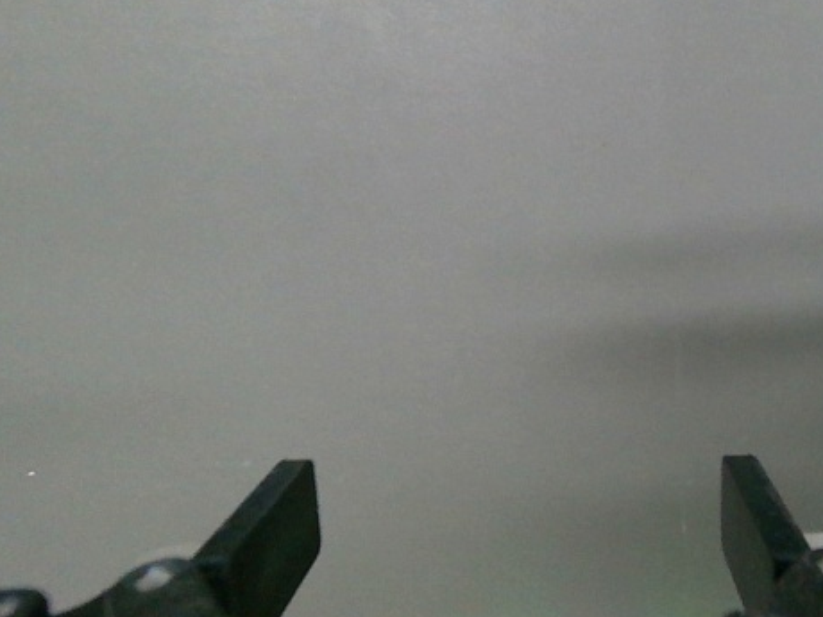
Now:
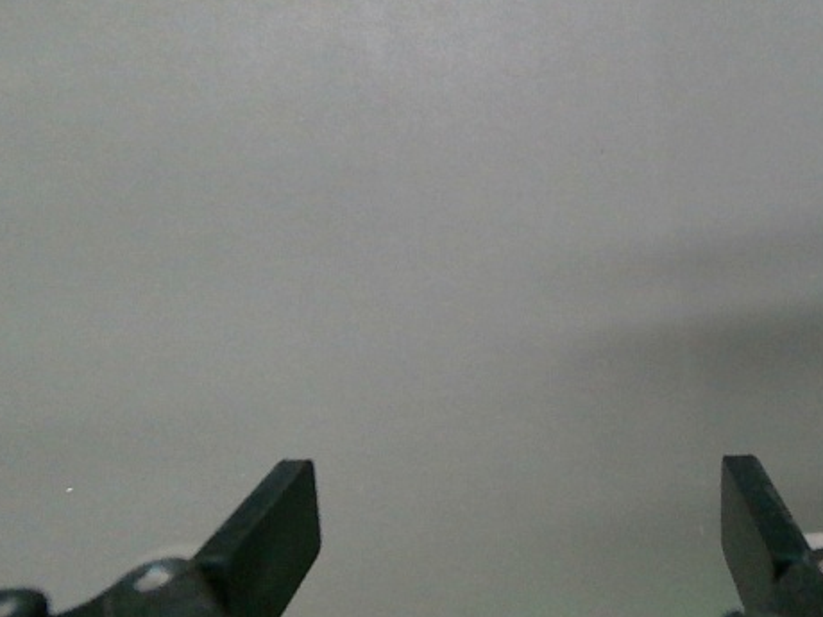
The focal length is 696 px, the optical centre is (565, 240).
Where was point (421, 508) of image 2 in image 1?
[404, 501]
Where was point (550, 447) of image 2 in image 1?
[538, 443]
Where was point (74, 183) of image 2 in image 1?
[50, 154]
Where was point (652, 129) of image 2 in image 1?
[656, 124]
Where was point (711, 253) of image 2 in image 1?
[709, 251]
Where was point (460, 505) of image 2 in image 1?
[444, 498]
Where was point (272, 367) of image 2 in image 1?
[255, 353]
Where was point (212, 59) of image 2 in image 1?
[203, 31]
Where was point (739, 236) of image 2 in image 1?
[738, 236]
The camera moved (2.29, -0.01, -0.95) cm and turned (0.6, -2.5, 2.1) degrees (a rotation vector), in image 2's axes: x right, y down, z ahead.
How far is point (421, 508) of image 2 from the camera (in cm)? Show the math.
In image 1: (404, 501)
Lens distortion: small
Without the rotation = (404, 501) rotated by (-0.6, 2.5, -2.1) degrees = (445, 512)
Parallax in x = 445 − 421 = 24 px
Pixels from centre = 445 − 565 = -120 px
Depth = (focal length × move right − pixels from centre × move ahead) ÷ parallax = (696 × 2.29 − (-120) × (-0.95)) ÷ 24 = (1593.84 − 114) ÷ 24 = 1479.84 ÷ 24 = 61.7 cm
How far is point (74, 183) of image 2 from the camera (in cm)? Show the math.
In image 1: (50, 154)
Lens distortion: small
Without the rotation = (50, 154) rotated by (-0.6, 2.5, -2.1) degrees = (94, 182)
Parallax in x = 94 − 74 = 20 px
Pixels from centre = 94 − 565 = -471 px
Depth = (focal length × move right − pixels from centre × move ahead) ÷ parallax = (696 × 2.29 − (-471) × (-0.95)) ÷ 20 = (1593.84 − 447.45) ÷ 20 = 1146.39 ÷ 20 = 57.3 cm
